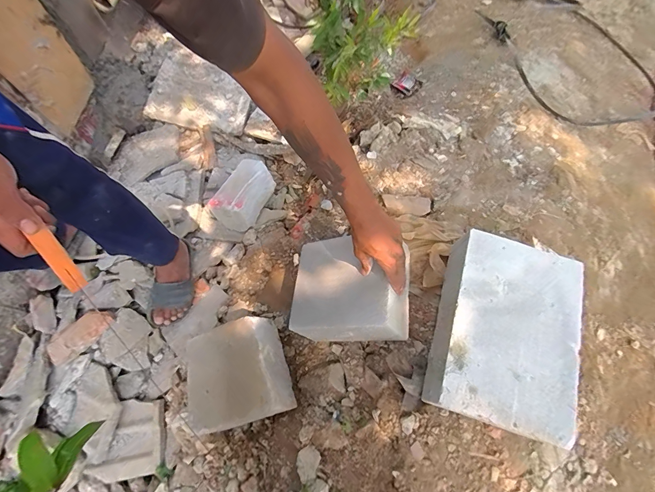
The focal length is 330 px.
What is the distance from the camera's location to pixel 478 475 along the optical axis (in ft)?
1.829

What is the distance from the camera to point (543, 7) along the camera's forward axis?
112.6 centimetres

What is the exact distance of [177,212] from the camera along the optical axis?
0.985m

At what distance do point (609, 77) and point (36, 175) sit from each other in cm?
146.2

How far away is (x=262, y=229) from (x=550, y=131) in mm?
840

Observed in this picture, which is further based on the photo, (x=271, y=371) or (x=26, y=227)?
(x=271, y=371)

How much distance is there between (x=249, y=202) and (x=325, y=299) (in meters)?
0.386

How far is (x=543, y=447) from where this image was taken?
0.571 meters

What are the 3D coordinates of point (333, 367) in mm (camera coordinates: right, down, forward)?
(13, 255, 692)

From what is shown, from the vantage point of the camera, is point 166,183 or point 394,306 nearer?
point 394,306

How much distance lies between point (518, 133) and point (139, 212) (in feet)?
3.180

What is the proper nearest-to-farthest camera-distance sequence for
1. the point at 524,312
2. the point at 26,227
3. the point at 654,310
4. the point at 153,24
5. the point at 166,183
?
the point at 26,227, the point at 524,312, the point at 654,310, the point at 166,183, the point at 153,24

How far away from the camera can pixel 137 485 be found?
0.777 meters

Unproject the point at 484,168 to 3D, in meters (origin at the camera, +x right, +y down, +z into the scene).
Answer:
(0.391, -0.193, 0.828)

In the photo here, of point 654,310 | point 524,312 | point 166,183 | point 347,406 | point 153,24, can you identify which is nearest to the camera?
point 524,312

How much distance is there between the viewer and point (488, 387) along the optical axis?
0.500 metres

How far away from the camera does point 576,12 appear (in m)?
1.079

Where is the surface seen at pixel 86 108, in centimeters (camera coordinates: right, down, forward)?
(-75.9, -43.2, 103.5)

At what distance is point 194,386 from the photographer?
709mm

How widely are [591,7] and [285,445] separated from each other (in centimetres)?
157.2

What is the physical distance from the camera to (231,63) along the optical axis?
300 mm

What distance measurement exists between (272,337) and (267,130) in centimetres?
73.1

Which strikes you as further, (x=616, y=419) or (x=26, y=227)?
(x=616, y=419)
